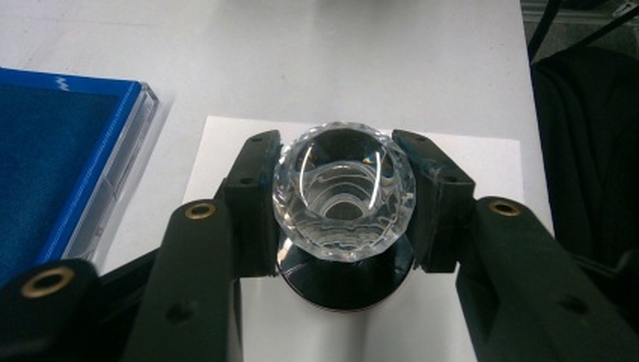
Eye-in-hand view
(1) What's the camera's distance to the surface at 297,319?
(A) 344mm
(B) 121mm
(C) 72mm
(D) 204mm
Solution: (B)
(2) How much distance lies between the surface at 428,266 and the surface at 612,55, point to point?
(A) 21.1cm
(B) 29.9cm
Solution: (B)
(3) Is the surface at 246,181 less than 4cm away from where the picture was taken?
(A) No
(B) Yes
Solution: (A)
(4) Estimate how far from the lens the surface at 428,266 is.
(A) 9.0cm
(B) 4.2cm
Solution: (A)
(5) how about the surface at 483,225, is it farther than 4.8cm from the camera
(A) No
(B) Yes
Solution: (B)
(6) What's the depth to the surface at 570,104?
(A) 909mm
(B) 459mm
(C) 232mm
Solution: (C)
